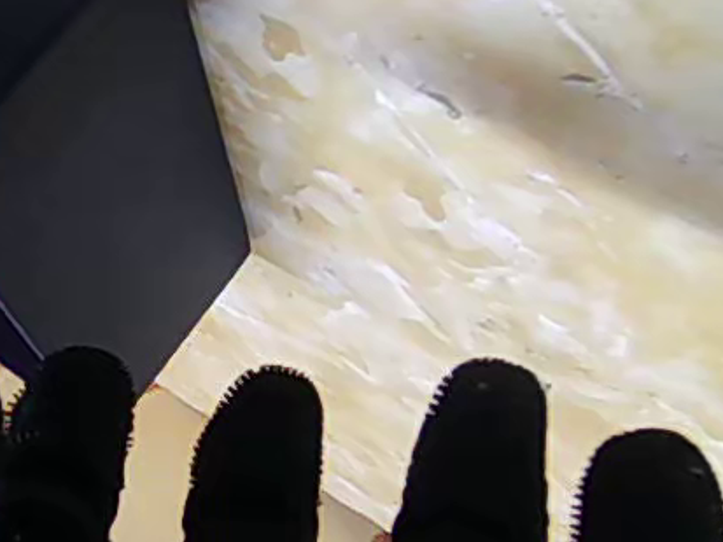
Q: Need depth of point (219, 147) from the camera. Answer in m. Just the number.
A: 0.254
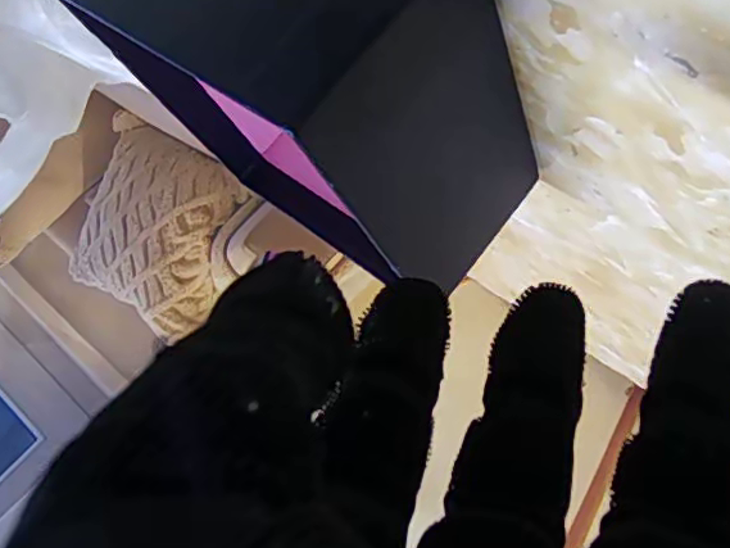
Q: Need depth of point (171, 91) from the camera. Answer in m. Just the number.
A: 0.296
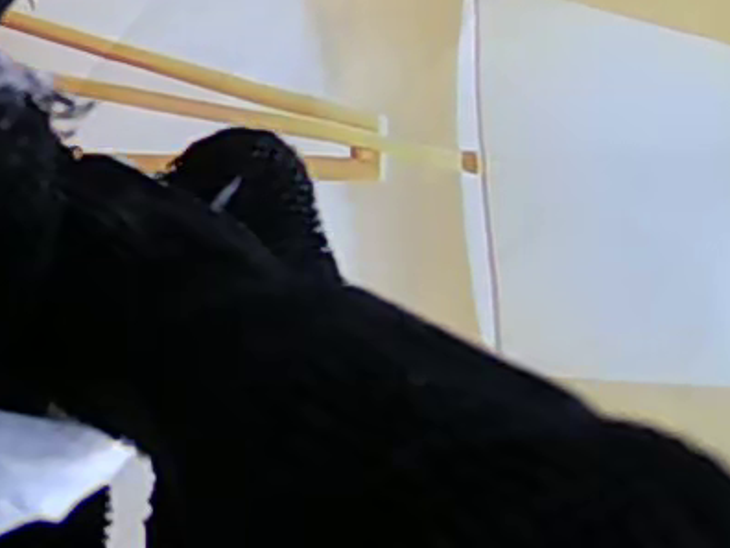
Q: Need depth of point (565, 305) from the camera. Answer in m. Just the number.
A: 0.461
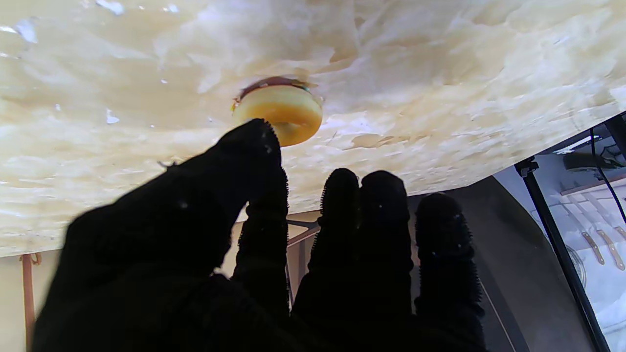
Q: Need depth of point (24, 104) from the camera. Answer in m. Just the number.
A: 0.122
